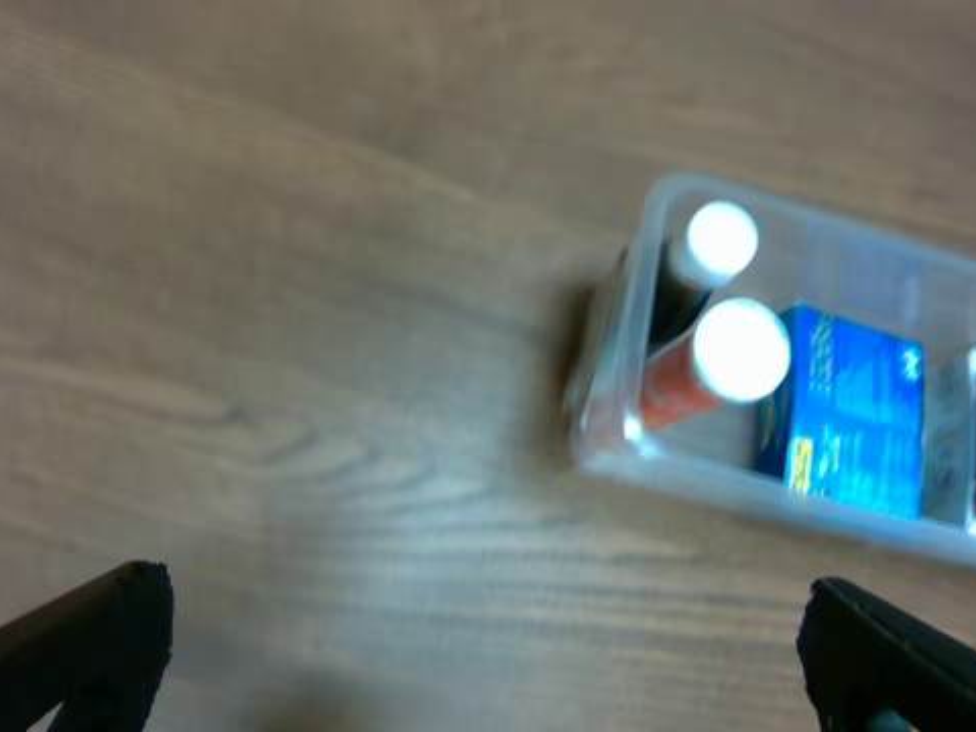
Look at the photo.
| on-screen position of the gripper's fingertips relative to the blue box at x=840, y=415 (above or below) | below |
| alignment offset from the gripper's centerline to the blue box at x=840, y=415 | right by 7 inches; down by 4 inches |
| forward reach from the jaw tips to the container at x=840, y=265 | 9 inches |
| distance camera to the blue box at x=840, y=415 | 14 inches |
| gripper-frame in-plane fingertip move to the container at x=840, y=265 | right by 7 inches; down by 1 inch |
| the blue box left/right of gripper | right |
